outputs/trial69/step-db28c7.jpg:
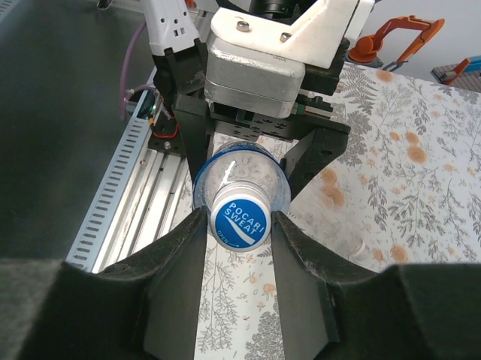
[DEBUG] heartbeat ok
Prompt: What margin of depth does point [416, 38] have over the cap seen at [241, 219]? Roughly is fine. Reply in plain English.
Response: Depth difference is 21 inches.

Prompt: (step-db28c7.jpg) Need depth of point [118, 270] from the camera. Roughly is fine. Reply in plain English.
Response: Roughly 3 inches from the viewpoint.

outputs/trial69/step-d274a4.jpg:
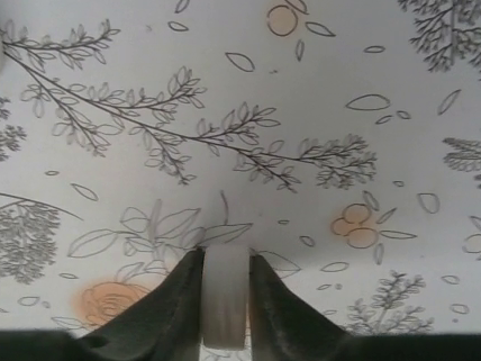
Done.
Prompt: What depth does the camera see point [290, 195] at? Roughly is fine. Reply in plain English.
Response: It's 5 inches away.

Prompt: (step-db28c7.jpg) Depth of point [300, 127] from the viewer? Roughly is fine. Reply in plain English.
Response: Estimated at 8 inches.

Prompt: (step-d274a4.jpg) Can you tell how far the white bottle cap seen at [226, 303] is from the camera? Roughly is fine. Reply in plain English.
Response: Around 5 inches.

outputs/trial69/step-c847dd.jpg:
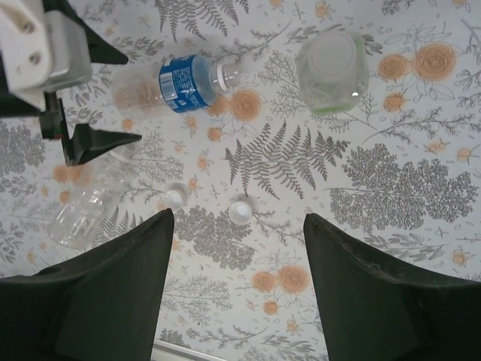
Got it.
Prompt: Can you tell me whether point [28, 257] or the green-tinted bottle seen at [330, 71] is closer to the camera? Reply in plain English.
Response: The green-tinted bottle seen at [330, 71] is closest.

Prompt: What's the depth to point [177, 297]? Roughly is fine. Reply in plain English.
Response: Around 18 inches.

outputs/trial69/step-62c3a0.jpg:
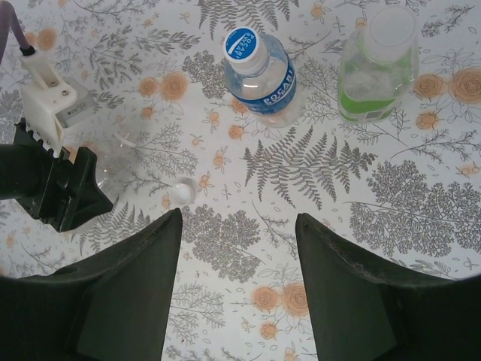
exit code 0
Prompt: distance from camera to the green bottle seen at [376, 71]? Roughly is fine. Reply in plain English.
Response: 9 inches from the camera.

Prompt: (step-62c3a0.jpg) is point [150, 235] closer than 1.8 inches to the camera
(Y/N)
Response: N

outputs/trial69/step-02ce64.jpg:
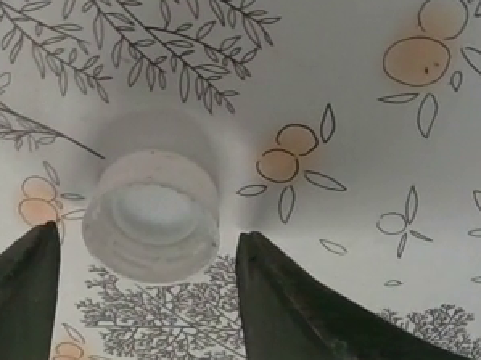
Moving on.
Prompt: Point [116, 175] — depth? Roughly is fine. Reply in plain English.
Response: I'd say 6 inches.

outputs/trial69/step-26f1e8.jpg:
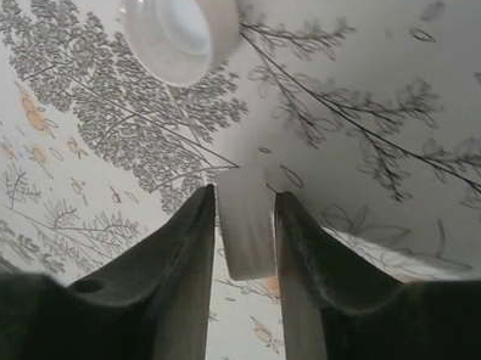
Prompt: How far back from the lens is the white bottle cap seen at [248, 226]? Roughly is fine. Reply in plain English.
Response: About 6 inches.

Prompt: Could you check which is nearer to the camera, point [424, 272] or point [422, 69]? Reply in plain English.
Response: The closer one is point [422, 69].

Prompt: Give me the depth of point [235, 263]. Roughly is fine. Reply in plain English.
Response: Around 6 inches.

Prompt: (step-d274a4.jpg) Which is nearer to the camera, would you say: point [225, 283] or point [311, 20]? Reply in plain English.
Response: It's point [311, 20].

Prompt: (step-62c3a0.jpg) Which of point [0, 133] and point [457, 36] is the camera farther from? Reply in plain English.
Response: Farther: point [0, 133]

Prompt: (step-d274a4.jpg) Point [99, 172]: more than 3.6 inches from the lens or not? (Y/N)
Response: Y

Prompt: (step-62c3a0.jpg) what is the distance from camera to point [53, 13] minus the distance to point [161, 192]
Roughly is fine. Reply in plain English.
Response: 3 inches farther.

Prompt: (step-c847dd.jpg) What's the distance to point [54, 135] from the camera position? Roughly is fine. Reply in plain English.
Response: I'd say 11 inches.

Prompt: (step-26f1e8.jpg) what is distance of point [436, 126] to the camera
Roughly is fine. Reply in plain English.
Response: 4 inches.

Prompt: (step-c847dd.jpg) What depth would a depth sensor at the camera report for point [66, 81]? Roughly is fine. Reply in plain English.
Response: Estimated at 8 inches.

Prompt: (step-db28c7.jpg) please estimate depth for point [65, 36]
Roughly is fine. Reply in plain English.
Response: Depth: 24 inches.

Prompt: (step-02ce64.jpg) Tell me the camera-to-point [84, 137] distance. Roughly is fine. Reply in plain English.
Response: About 6 inches from the camera.

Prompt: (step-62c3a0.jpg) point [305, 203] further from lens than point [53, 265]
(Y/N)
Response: N

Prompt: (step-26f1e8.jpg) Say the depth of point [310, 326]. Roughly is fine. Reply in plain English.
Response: The depth is 3 inches.

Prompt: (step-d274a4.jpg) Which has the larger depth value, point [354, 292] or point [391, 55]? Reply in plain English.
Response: It would be point [354, 292].

